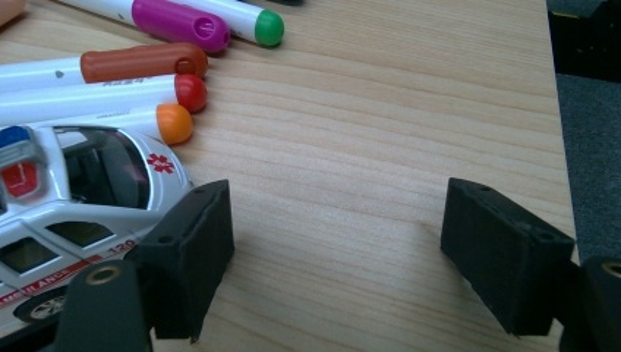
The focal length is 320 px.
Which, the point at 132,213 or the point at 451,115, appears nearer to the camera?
the point at 132,213

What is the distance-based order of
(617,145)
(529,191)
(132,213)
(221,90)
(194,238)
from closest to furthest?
(194,238)
(132,213)
(529,191)
(221,90)
(617,145)

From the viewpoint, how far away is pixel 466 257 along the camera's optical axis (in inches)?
3.09

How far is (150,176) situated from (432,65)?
129 mm

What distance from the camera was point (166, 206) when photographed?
0.320 feet

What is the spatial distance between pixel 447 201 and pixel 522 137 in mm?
67

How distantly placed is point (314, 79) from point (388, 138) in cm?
4.4

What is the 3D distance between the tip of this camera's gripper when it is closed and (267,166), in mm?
28

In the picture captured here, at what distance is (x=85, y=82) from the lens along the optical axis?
124 mm

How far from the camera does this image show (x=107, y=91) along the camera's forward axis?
117 mm

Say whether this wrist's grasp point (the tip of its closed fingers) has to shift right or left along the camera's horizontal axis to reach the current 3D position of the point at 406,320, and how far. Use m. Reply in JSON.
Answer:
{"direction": "right", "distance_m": 0.020}

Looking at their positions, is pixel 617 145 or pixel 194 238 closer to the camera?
pixel 194 238

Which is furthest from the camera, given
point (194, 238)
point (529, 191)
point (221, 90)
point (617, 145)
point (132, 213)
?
point (617, 145)

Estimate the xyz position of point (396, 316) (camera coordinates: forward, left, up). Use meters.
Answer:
(0.094, -0.026, -0.042)

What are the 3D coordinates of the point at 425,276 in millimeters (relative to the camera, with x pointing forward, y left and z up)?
(100, -36, -32)

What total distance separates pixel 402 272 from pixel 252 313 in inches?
1.88

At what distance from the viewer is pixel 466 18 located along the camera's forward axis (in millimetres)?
166

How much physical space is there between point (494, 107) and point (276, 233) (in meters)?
0.106

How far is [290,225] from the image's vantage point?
109mm

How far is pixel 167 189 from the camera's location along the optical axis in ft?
0.330

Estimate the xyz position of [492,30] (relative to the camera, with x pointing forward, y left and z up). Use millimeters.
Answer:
(161, -93, 74)

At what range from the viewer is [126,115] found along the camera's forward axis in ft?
0.370

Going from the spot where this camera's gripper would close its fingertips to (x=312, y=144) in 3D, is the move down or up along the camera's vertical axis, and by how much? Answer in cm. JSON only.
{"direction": "up", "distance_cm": 1.9}

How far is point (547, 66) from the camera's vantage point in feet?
0.483

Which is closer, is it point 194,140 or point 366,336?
point 366,336

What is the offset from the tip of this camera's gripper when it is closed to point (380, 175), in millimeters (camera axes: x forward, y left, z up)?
(6, -17, 7)

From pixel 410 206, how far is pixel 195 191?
72mm
